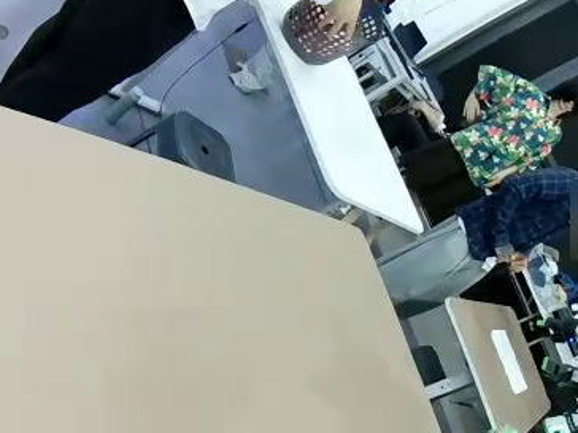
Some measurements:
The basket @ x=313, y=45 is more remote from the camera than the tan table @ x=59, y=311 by 106.2 centimetres.
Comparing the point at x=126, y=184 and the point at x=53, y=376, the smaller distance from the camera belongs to the point at x=53, y=376.
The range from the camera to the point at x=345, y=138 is 160.0 centimetres.
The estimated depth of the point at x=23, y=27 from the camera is 205.6 centimetres.
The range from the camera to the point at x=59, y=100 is 126.7 centimetres.
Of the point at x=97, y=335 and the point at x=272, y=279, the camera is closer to the point at x=97, y=335.
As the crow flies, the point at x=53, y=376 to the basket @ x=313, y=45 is 130.8 centimetres.
